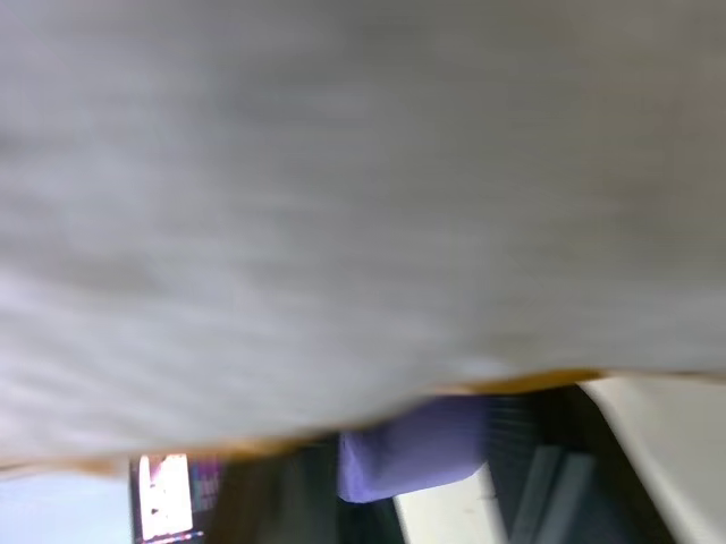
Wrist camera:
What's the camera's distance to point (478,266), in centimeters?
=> Somewhere near 6.0 cm.
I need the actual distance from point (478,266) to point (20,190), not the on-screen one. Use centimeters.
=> That's roughly 5.9 cm.
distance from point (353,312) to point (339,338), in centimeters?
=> Best guess: 0.4 cm.
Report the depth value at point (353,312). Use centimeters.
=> Maybe 6.2 cm.
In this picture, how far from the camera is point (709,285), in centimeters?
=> Somewhere near 6.2 cm.
